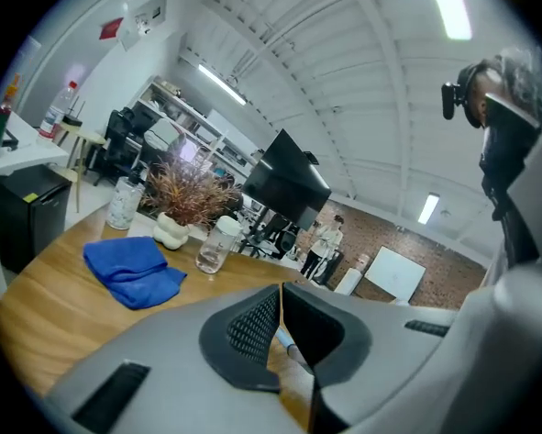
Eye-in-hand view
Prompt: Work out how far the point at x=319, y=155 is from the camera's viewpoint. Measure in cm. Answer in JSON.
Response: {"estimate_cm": 314.3}

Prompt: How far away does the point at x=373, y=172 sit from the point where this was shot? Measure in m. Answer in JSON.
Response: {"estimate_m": 2.484}

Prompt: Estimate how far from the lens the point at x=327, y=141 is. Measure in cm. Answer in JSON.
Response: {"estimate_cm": 240.6}

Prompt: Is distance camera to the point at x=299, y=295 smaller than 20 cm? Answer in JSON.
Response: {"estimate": true}

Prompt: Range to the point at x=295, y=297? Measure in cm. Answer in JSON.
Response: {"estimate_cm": 8.4}

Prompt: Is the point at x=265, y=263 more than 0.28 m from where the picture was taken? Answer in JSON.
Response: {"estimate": true}

